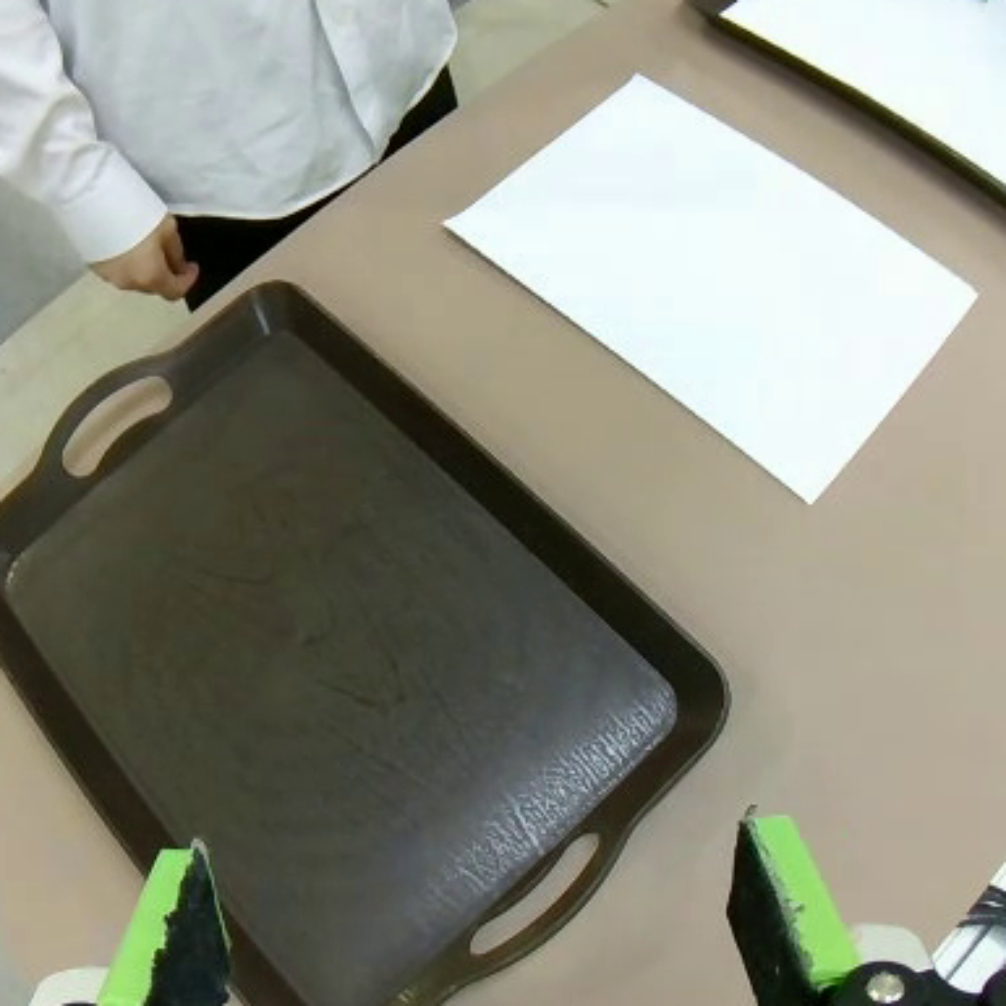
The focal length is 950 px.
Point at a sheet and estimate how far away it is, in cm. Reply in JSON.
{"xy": [732, 278], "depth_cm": 57.0}
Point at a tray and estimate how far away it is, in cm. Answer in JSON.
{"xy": [304, 638], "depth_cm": 52.0}
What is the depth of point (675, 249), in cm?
58.3
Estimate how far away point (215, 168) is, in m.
0.725
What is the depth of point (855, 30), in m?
0.635
